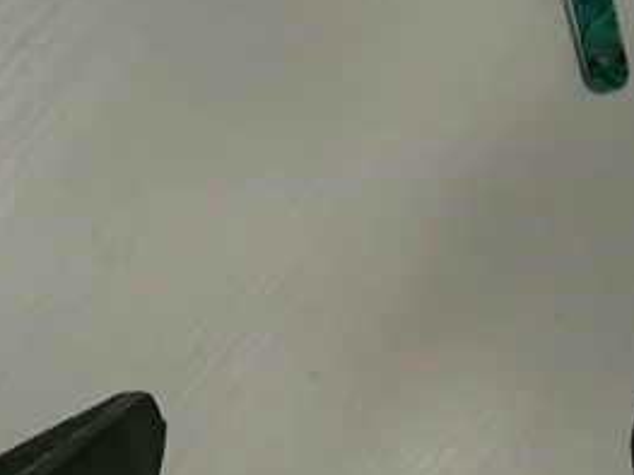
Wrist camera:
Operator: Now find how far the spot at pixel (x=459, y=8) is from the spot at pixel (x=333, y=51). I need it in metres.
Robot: 0.037 metres
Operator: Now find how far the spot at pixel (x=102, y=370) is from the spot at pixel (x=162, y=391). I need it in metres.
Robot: 0.018 metres
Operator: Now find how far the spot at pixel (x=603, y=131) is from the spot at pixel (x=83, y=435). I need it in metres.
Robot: 0.198 metres
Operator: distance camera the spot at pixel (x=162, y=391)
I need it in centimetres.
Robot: 27.7 centimetres
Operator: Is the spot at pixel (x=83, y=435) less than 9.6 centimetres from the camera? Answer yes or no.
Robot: no
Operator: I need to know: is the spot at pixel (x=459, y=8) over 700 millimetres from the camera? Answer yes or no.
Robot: no
